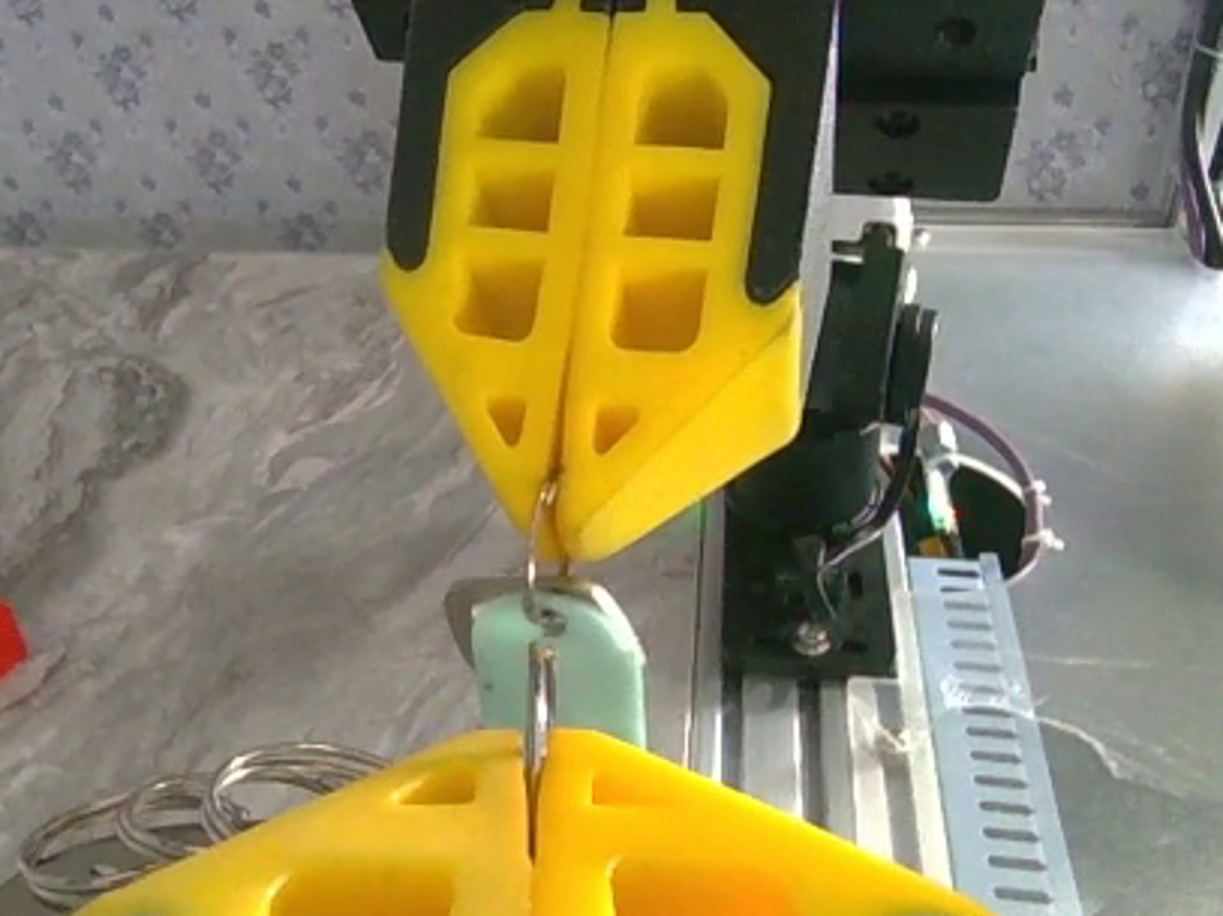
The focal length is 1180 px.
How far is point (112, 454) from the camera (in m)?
0.63
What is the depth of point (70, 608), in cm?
53.3
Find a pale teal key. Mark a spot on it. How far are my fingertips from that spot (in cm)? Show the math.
Where the fingertips would meet: at (527, 805), depth ≈ 9.3 cm
Pale teal key: at (572, 662), depth ≈ 14.0 cm
Ahead = object depth − fingertip depth = 14.0 − 9.3 = 4.7 cm
Right of the fingertips ≈ 0.6 cm
Down from the fingertips ≈ 0.0 cm
Straight-line distance = √(ahead² + right² + down²) = √(4.7² + 0.6² + 0.0²) = 4.7 cm
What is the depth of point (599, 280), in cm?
13.6
